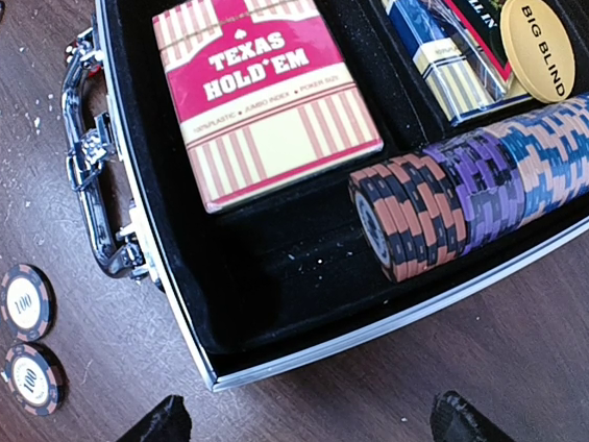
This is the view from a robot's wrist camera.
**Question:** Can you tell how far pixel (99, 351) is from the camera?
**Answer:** approx. 14.1 cm

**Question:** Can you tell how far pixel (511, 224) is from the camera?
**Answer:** approx. 10.1 cm

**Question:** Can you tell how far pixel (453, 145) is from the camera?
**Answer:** approx. 10.4 cm

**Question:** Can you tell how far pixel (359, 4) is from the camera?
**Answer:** approx. 14.2 cm

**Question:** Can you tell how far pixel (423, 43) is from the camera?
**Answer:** approx. 12.0 cm

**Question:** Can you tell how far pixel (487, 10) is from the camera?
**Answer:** approx. 10.8 cm

